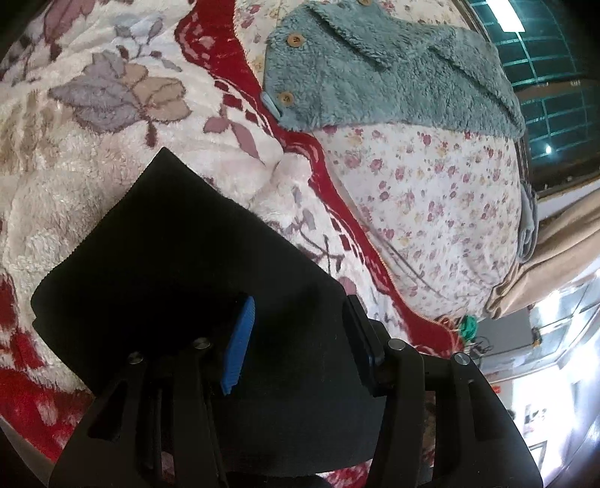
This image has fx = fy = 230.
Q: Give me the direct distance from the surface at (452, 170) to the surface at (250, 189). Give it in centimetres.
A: About 50.0 cm
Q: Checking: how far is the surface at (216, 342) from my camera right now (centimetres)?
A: About 7.8 cm
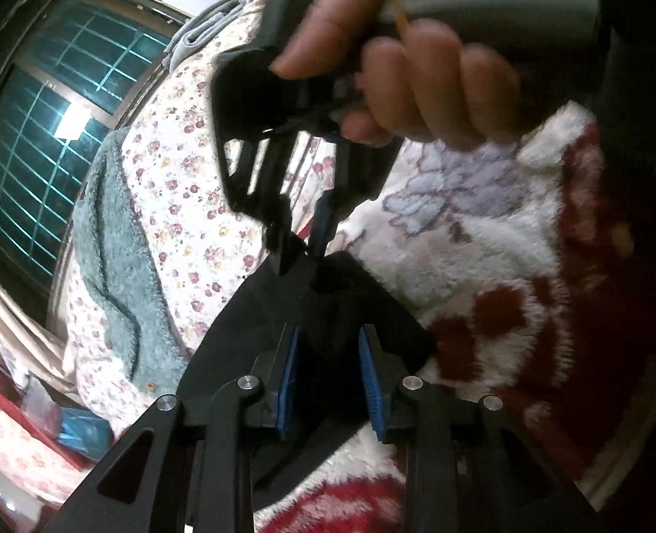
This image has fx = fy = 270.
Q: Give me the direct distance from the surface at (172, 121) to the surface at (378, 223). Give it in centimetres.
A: About 58.2 cm
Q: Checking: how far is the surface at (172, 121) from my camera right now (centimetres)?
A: About 49.9 cm
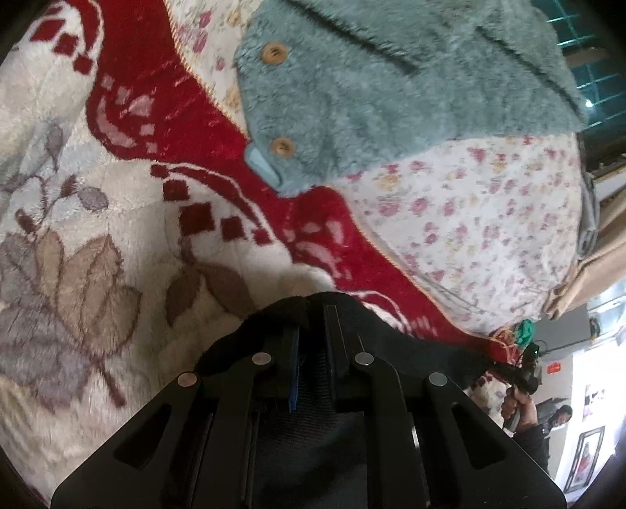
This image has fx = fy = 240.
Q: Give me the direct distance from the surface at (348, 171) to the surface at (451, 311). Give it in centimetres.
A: About 43.6 cm
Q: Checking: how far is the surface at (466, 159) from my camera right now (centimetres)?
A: About 29.2 cm
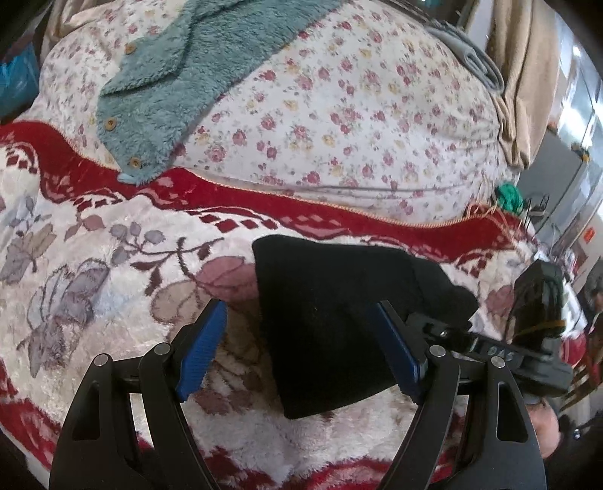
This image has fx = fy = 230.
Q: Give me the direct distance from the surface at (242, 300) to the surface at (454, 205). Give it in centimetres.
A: About 57.9 cm
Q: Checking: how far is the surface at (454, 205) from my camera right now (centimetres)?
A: About 51.1 cm
